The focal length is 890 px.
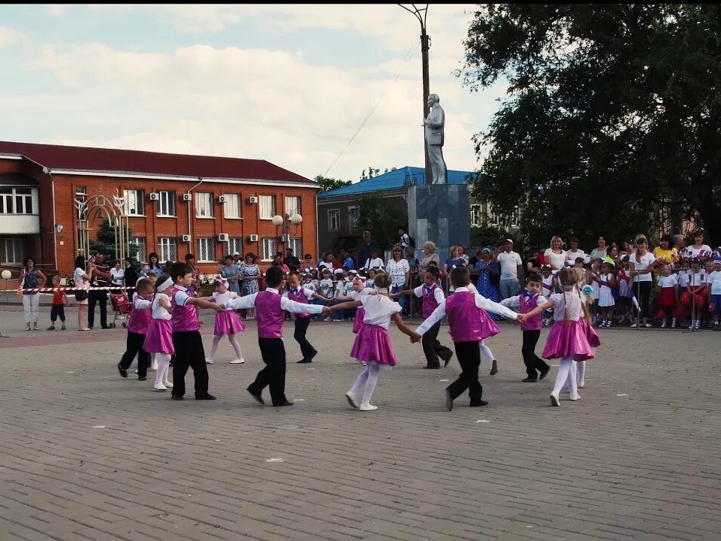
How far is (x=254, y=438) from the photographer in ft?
27.4

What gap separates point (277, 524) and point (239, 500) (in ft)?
2.22

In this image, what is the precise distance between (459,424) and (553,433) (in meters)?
0.96

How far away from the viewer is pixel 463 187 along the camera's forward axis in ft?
79.4

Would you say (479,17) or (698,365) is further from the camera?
(479,17)

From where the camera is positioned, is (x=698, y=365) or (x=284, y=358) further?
(x=698, y=365)

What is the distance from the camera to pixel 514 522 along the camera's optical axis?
556 cm

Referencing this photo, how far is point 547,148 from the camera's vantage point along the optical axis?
28.6m

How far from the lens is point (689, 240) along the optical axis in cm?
3544

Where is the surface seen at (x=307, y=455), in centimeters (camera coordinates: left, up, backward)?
(45, -157, -756)

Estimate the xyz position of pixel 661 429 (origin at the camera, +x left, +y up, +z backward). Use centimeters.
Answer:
(-278, -147, -841)

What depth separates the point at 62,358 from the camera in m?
15.8

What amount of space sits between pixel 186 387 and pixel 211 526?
22.0 ft

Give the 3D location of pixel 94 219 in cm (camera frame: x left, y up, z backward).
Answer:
(1741, 332, -5751)

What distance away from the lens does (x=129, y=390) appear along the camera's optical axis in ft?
38.7

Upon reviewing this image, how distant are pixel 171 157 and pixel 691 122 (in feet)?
153

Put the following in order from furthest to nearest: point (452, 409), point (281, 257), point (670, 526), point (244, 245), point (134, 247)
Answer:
point (244, 245) → point (134, 247) → point (281, 257) → point (452, 409) → point (670, 526)

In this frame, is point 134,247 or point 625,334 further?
point 134,247

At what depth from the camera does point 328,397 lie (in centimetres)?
1080

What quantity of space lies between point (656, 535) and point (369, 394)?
4.88 meters

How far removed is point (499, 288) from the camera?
21.3 meters

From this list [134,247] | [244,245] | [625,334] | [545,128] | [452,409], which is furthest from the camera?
[244,245]

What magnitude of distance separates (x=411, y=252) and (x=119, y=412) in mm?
15295
